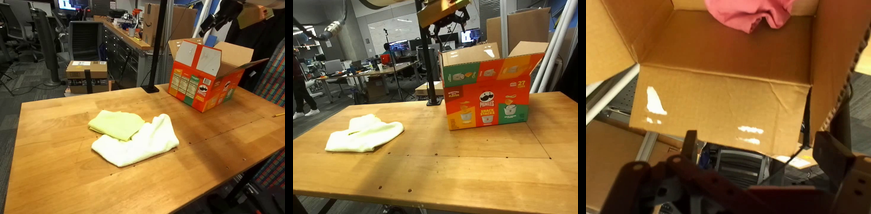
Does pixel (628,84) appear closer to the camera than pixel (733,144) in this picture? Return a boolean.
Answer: false
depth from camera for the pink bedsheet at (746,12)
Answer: 37.1 cm
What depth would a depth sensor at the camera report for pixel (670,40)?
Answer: 38.4 cm
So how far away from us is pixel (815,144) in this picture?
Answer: 16.3 cm
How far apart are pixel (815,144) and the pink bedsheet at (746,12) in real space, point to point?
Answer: 28.1 cm
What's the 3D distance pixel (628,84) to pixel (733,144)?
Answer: 85.7 cm
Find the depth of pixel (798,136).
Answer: 32.1 cm
